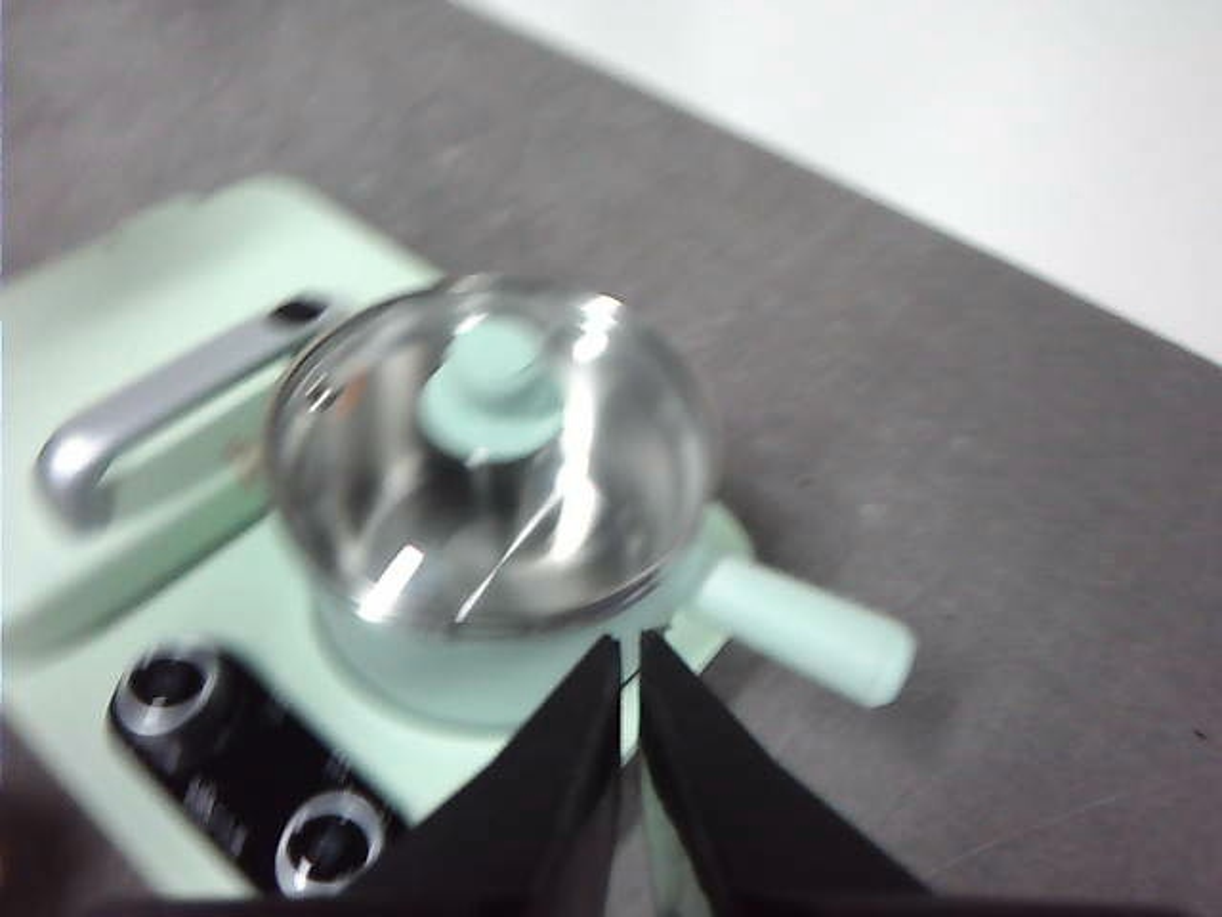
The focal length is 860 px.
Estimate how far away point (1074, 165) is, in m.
0.594
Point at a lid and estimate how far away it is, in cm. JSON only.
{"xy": [489, 447], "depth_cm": 27.9}
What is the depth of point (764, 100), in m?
0.711
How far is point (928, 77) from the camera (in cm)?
62.0
